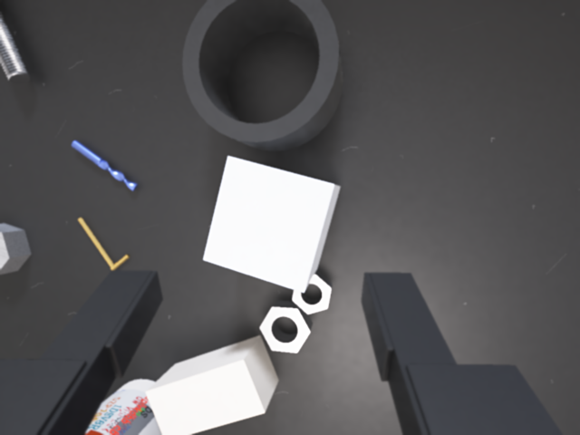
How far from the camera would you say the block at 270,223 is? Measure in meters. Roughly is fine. Around 0.20 m.
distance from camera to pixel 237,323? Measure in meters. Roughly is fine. Around 0.28 m.
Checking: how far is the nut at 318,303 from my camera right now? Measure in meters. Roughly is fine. Around 0.25 m.
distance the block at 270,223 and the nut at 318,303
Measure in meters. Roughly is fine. Around 0.08 m.
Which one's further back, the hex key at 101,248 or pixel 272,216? The hex key at 101,248.
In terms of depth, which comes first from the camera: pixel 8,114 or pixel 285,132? Pixel 285,132.
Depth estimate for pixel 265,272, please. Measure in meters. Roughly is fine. Around 0.20 m.
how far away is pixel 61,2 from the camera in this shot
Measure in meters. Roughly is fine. Around 0.29 m.
